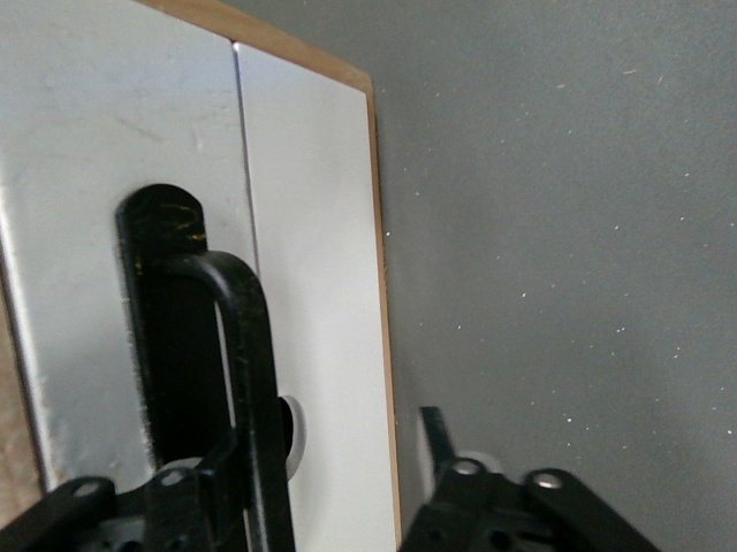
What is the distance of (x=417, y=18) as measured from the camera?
243 millimetres

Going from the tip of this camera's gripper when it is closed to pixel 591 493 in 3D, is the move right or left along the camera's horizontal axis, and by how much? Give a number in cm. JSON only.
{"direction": "right", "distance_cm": 6.2}

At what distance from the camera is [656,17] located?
194 millimetres

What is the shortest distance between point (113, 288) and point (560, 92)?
8.31 inches

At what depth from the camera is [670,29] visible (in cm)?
19.3

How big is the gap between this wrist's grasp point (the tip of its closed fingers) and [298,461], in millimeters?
51

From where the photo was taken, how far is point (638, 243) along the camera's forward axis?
8.36 inches

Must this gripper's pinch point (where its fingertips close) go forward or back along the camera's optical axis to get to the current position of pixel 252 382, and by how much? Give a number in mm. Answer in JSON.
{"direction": "back", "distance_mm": 33}

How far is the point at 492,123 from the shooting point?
0.234 metres

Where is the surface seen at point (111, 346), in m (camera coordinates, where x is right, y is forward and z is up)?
(-0.075, 0.128, -0.019)

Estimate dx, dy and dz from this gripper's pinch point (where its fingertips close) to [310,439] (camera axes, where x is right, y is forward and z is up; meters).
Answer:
(-0.019, 0.048, -0.014)

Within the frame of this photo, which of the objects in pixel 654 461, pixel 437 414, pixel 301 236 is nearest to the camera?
pixel 437 414

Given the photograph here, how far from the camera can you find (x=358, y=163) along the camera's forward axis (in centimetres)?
25.1

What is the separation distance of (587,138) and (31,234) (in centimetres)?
22.4

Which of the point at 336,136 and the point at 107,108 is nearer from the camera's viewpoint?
the point at 107,108

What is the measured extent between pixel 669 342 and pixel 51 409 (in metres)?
0.247

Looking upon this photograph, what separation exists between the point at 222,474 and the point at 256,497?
0.066 ft

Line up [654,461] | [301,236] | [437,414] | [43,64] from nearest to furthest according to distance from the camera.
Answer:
[43,64]
[437,414]
[301,236]
[654,461]

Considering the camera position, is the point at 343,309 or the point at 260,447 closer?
the point at 260,447

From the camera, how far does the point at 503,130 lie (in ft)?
0.763

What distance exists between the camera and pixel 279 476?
142 mm

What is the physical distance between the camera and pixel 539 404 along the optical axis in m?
0.248

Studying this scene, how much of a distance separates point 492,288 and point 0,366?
0.698ft

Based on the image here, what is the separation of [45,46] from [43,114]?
0.017 metres

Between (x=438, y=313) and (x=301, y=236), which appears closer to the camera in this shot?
(x=301, y=236)

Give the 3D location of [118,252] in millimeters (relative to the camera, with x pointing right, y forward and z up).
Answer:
(-74, 129, 8)

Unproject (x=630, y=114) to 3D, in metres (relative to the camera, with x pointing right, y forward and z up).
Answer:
(0.120, 0.205, 0.077)
